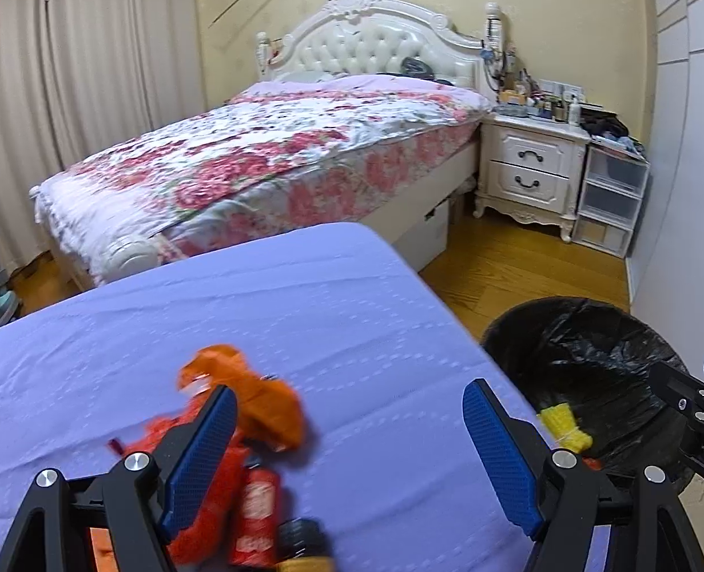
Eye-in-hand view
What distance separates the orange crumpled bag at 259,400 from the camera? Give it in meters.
Roughly 0.164 m
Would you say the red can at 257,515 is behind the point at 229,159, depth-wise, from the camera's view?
No
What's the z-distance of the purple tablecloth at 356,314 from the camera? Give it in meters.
Roughly 0.262 m
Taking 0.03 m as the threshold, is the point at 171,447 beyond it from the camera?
Yes
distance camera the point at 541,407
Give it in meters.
Roughly 0.370 m
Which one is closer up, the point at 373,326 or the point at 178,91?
The point at 373,326
